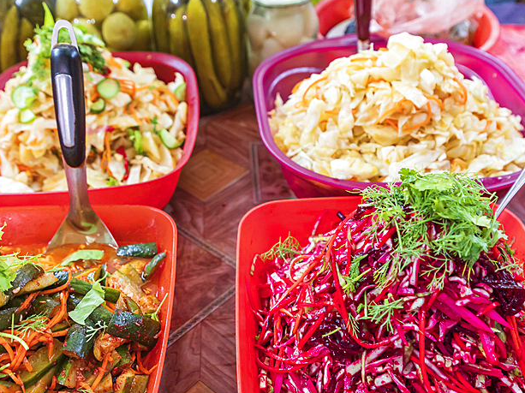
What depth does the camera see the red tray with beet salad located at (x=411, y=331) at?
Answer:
Roughly 44.3 cm
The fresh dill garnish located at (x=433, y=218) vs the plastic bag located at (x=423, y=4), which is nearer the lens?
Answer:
The fresh dill garnish
